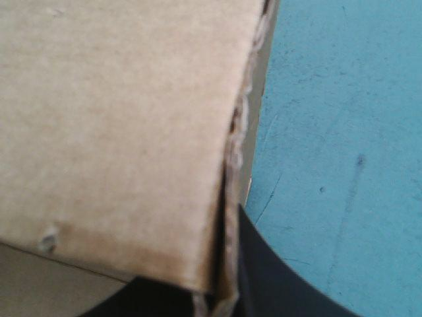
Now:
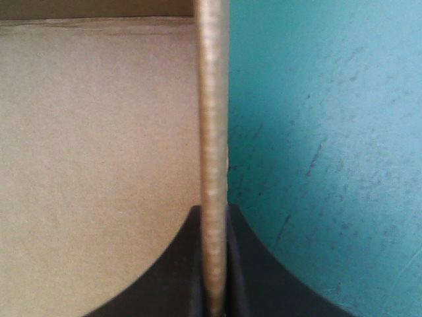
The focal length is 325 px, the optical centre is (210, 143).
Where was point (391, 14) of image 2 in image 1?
out of view
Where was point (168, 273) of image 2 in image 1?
on the gripper
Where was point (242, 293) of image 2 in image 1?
on the gripper
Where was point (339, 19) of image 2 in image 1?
out of view
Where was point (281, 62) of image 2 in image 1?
out of view
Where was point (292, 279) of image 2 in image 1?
on the gripper
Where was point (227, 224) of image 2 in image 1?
on the gripper
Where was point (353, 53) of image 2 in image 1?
out of view
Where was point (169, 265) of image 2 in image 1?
on the gripper
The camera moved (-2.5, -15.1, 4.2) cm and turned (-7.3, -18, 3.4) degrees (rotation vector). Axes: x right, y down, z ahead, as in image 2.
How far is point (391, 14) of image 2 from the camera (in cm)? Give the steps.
Match in image 1: out of view, so can't triangulate
Estimated depth ~ 23.2 cm
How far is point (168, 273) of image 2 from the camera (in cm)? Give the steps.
Match in image 1: it moves with the camera, so can't triangulate
Estimated depth ~ 7.6 cm
